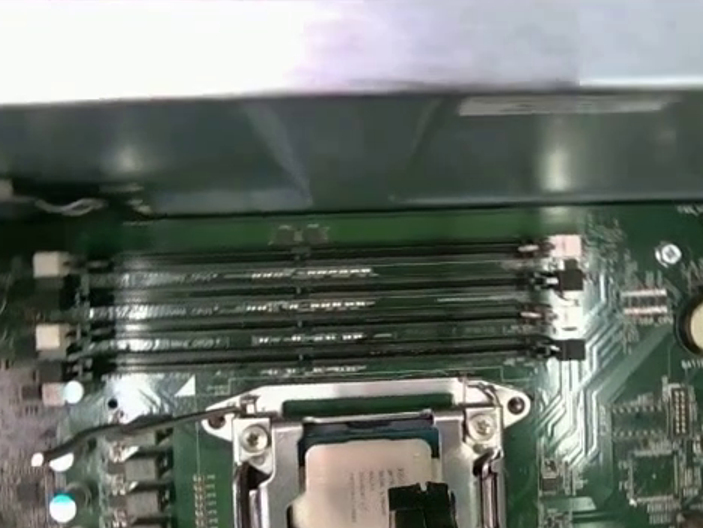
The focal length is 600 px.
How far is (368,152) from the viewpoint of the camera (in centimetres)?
11.2

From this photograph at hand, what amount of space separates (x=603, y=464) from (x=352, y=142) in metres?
0.145

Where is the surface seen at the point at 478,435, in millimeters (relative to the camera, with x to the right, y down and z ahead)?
(39, 53, 180)

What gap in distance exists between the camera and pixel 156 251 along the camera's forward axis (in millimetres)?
187

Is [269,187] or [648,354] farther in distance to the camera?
[648,354]

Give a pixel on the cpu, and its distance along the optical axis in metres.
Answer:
[352, 492], 0.177 metres

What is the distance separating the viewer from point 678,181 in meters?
0.160

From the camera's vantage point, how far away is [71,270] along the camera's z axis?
17.3cm

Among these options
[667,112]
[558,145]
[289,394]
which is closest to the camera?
[667,112]

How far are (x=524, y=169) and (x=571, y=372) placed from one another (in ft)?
0.271

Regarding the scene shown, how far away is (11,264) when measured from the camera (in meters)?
0.188

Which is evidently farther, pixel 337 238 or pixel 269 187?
pixel 337 238

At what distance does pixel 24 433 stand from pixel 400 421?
11.6 cm

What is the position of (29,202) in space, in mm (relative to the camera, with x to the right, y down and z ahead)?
(-85, -16, 161)

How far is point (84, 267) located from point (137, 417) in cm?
4.9

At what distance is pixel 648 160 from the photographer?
0.422 ft

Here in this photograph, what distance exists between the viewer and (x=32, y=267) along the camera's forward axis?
0.187 metres

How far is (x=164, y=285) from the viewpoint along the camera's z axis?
18.6 cm
